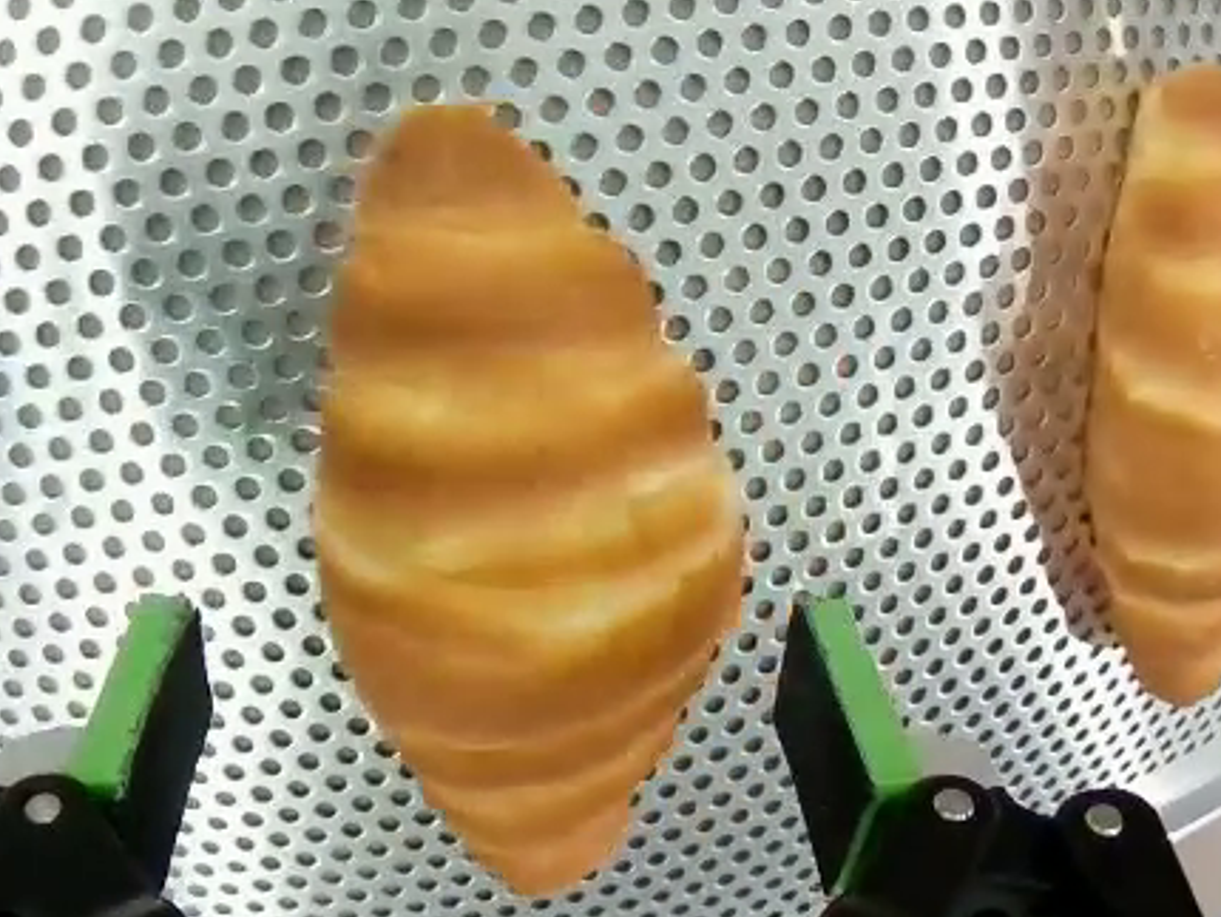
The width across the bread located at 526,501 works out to 6 cm.
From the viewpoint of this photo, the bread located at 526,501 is 14 cm away.
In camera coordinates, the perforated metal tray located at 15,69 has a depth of 16 cm.
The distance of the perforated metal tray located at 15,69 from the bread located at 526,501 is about 11 cm.
